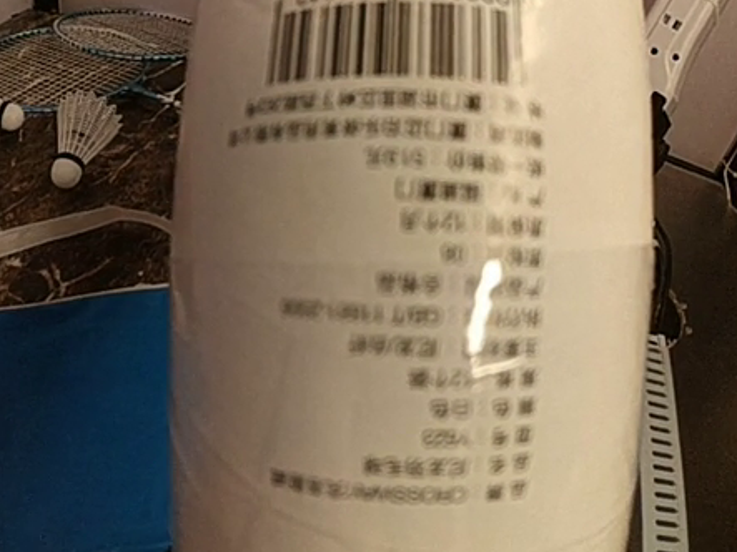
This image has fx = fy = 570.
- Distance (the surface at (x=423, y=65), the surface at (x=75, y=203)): 449 mm.
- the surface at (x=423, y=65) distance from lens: 44 mm.
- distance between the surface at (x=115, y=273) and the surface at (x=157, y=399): 116 mm.
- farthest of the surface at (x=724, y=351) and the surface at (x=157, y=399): The surface at (x=724, y=351).
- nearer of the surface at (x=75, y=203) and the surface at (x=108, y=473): The surface at (x=108, y=473).
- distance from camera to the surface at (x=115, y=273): 381 mm.
